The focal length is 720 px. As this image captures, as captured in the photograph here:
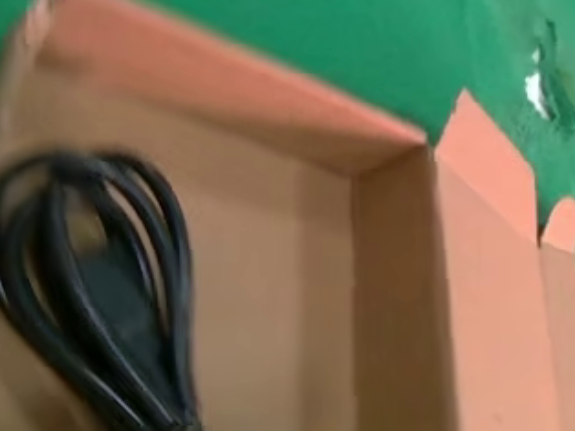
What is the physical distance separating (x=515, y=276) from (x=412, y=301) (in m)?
0.112

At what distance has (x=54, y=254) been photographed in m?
0.234

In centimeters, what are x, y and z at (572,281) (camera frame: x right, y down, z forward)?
(20.0, 4.8, 48.9)

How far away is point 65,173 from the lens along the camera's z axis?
244 millimetres

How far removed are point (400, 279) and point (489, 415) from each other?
0.240 feet

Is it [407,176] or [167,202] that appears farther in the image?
[407,176]

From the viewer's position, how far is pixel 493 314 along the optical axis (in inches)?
14.06

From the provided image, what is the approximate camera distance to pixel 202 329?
0.293m

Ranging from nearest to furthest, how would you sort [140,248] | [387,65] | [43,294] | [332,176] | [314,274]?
[43,294] < [140,248] < [314,274] < [332,176] < [387,65]

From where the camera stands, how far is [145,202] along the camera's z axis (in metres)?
0.258

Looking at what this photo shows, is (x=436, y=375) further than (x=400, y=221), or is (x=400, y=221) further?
(x=400, y=221)

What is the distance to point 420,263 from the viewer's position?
12.84 inches

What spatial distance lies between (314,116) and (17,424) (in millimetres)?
158

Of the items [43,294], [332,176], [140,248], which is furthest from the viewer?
[332,176]

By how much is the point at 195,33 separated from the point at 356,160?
119mm

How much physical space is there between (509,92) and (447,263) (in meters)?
0.239

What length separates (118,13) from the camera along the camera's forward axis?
24.7 cm

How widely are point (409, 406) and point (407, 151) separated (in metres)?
0.116

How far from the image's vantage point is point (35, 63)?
0.274 m

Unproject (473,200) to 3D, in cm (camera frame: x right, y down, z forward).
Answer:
(9.7, -0.7, 36.7)

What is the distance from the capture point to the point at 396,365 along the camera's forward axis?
322mm

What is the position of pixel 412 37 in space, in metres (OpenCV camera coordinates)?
(0.080, -0.113, 0.446)

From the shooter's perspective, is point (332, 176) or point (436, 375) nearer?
point (436, 375)
